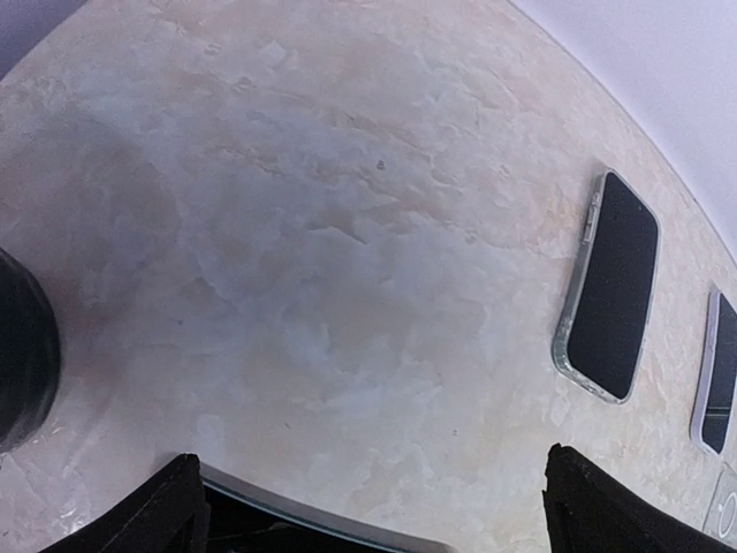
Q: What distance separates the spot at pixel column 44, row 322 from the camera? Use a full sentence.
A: The camera's distance to the spot at pixel column 44, row 322 comes out to 4.6 inches.
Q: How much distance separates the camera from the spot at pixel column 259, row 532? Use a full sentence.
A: From the viewpoint of this photo, the spot at pixel column 259, row 532 is 5.4 inches away.
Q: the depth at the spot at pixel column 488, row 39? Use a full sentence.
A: In this image, the depth of the spot at pixel column 488, row 39 is roughly 9.7 inches.
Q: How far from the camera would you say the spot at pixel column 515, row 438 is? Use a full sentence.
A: Measured from the camera, the spot at pixel column 515, row 438 is 7.5 inches away.
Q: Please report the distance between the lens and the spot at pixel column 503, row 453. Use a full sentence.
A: Along the camera's viewing axis, the spot at pixel column 503, row 453 is 7.4 inches out.
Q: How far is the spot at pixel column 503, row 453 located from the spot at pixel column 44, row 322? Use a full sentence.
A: The distance of the spot at pixel column 503, row 453 from the spot at pixel column 44, row 322 is about 8.4 inches.
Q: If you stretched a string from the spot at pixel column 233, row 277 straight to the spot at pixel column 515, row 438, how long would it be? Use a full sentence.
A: The real-world distance between the spot at pixel column 233, row 277 and the spot at pixel column 515, row 438 is approximately 6.2 inches.
